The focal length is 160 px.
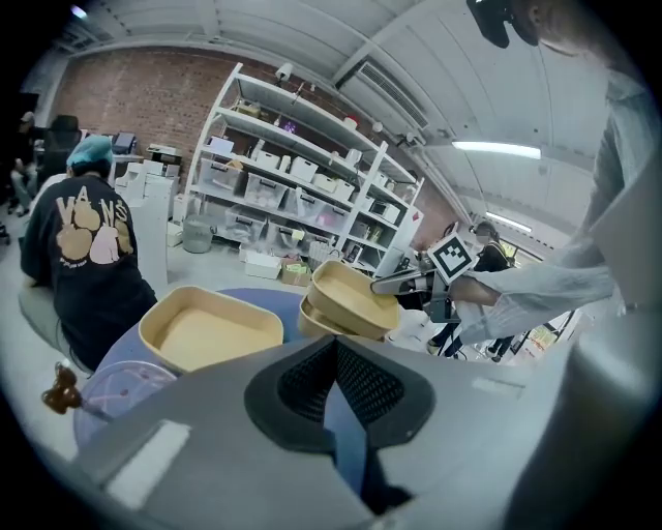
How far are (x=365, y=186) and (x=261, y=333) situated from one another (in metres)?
2.099

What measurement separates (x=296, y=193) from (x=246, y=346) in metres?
1.666

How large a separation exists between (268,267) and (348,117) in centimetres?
201.5

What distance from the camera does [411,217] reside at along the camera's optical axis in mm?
2540

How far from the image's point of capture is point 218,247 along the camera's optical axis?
1524mm

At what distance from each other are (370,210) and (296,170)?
1.524 m

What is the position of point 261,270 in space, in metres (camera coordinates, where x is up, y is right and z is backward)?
(-0.088, -0.701, -1.415)

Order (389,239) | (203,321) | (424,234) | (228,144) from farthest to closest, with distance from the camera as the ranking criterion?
1. (424,234)
2. (389,239)
3. (228,144)
4. (203,321)

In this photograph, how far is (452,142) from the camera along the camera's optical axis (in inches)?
59.41

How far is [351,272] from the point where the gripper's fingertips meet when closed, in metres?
0.206

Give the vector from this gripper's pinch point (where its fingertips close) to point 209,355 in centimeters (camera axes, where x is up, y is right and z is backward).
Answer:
(-6.2, -16.1, -3.5)

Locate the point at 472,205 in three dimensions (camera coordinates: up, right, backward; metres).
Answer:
(1.607, 3.939, -3.470)

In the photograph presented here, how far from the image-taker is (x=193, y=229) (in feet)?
3.855

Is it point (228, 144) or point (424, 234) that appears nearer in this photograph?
point (228, 144)

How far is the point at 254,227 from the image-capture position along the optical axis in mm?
1531

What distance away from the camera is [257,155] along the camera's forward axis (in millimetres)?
1431

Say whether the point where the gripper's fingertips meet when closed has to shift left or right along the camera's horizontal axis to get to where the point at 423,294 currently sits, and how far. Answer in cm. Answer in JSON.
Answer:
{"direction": "right", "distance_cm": 15.7}

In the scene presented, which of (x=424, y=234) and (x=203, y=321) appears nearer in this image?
(x=203, y=321)

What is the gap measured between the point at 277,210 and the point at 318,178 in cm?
58.3

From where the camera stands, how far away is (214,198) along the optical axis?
1.732 m

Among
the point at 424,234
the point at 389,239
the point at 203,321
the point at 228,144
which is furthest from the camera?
the point at 424,234

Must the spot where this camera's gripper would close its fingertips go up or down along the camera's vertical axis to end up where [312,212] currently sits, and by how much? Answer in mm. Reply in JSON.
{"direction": "up", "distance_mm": 611}

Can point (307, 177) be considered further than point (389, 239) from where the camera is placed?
No

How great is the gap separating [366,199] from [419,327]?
1.904 m

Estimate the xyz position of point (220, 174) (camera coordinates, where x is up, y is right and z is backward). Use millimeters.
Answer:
(849, -1103, -1207)

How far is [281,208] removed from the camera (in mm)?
1654

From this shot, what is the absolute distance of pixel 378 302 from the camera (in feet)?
0.984
